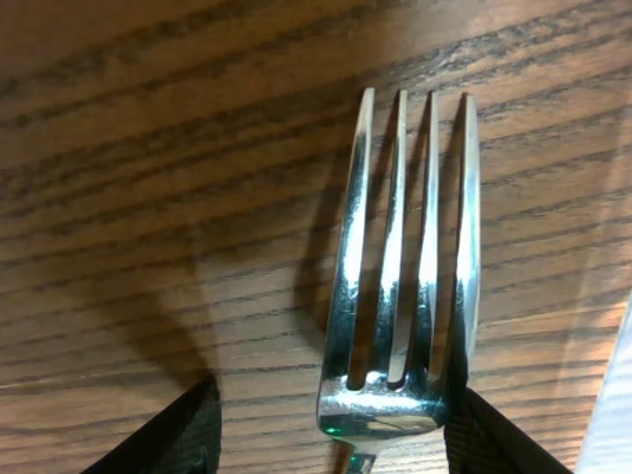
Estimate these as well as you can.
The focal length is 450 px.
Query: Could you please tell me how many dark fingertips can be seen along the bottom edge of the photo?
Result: Two dark fingertips.
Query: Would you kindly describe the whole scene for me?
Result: A shiny metal fork is seen up close above a brown surface with dark wood grain, its tines pointing towards the top of the photo. Two dark gripper fingertips reach in from the bottom edge, one on each side of the fork's lower part. Part of a pale, smooth object shows at the right edge.
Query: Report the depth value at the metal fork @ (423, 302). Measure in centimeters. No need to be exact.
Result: 8
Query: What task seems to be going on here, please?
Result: Picking up or placing a fork.
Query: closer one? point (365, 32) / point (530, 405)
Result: point (365, 32)
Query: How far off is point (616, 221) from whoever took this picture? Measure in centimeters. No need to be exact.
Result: 8
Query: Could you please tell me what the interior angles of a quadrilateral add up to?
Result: The interior angles of a quadrilateral add up to 360 degrees.
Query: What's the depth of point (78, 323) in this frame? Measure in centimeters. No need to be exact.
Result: 8
